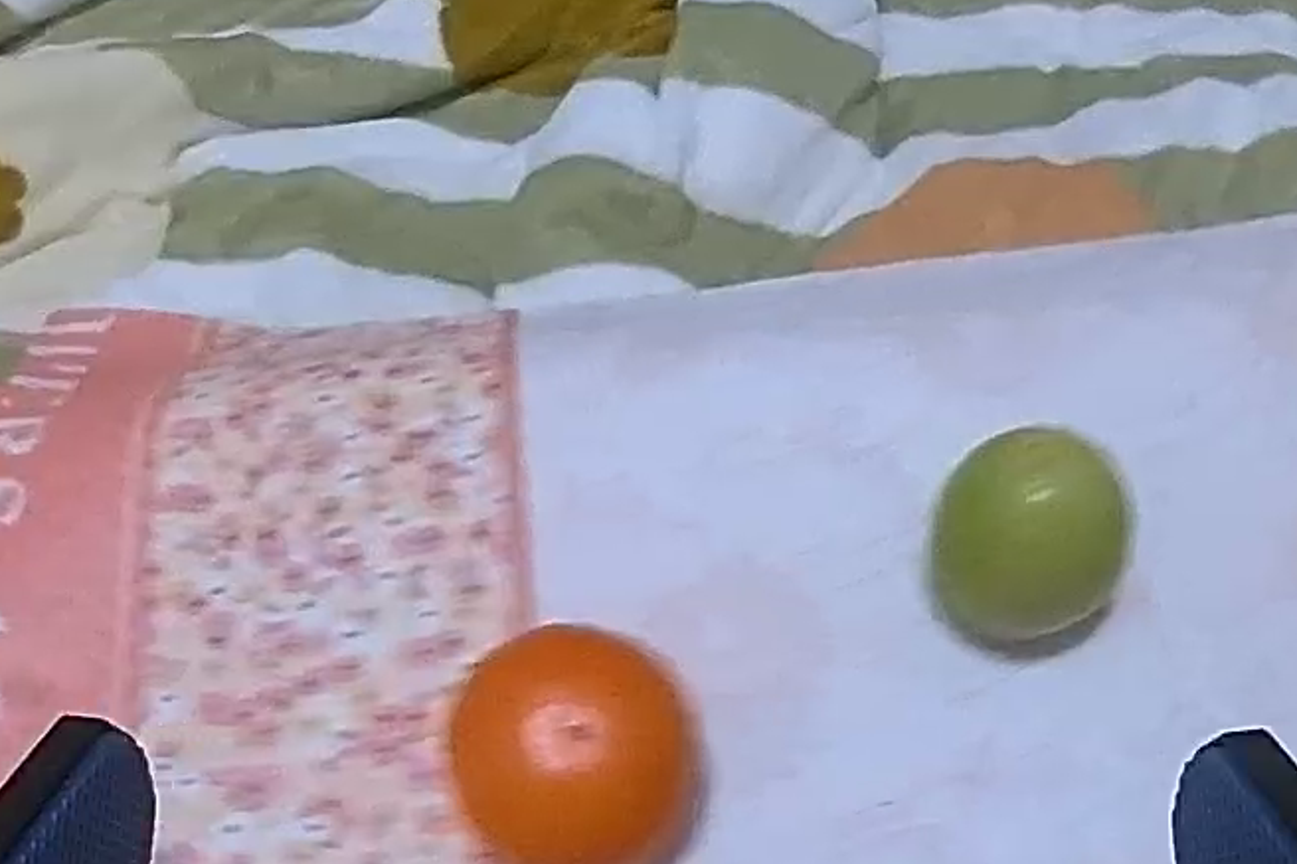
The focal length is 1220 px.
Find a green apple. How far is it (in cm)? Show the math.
Pixel: (1035, 509)
Edges: (1031, 428), (1031, 643)
Apparent span = 643 − 428 = 215 px
True span ≈ 5.4 cm
Depth = focal length × true span / apparent span = 1220 × 5.4 / 215 = 30.6 cm
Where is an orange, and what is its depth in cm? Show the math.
Pixel: (574, 760)
Edges: (449, 757), (696, 757)
Apparent span = 696 − 449 = 247 px
True span ≈ 5.4 cm
Depth = focal length × true span / apparent span = 1220 × 5.4 / 247 = 26.7 cm
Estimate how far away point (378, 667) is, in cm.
30.5
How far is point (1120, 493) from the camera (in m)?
0.291
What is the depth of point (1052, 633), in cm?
31.4
